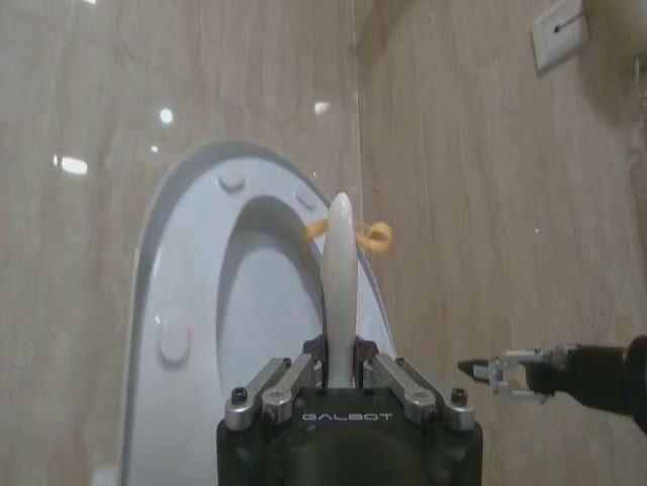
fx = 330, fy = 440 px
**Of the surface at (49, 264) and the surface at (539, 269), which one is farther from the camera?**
The surface at (539, 269).

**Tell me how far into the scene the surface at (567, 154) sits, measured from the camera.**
Around 63.8 cm.

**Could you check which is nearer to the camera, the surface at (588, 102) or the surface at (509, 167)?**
The surface at (588, 102).

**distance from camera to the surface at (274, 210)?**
Around 50.6 cm.

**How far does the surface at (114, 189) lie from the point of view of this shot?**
Around 61.6 cm.

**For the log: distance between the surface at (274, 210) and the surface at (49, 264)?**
Around 38.9 cm.

